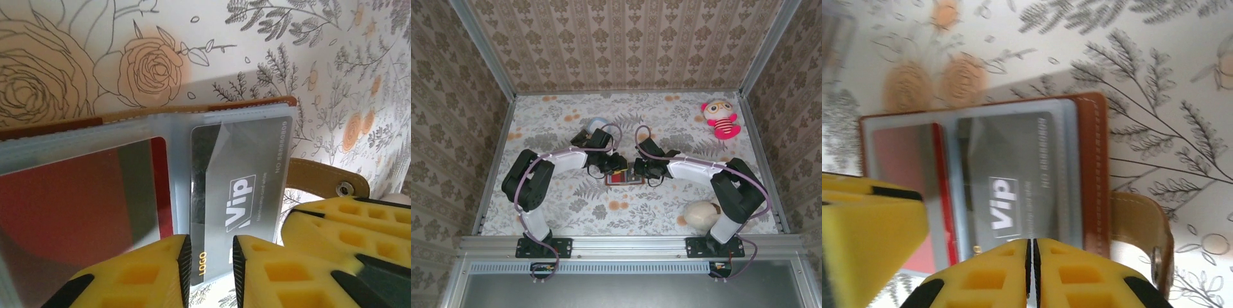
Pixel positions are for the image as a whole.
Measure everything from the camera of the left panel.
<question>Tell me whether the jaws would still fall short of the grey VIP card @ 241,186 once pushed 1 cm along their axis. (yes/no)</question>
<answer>Yes</answer>
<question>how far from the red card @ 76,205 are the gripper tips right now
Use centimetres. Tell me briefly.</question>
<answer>Close to 4.9 cm.</answer>
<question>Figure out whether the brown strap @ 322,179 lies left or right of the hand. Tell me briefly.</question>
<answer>Right, as far as I can tell.</answer>
